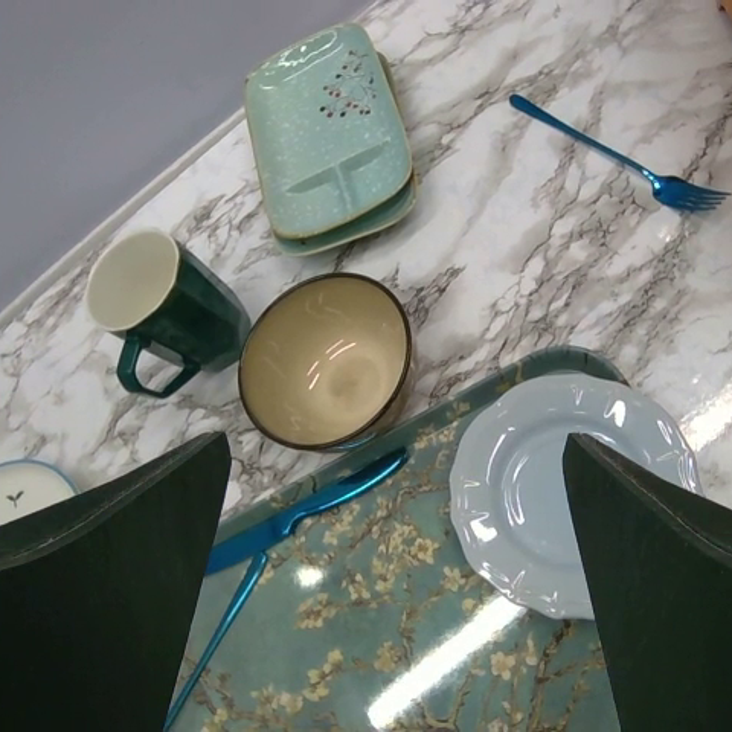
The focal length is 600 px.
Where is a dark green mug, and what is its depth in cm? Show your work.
Location: (153, 296)
Opposite edges: (128, 237), (196, 373)
Apparent size = √((196 - 128)² + (373 - 237)²) = 152 px
True size ≈ 11.4 cm
Depth = focal length · true size / apparent size = 600 · 11.4 / 152 = 45.0 cm
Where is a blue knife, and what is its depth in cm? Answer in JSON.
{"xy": [252, 542], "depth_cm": 43.5}
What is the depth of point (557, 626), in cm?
35.2
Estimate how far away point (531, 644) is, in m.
0.353
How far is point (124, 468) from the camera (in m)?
0.508
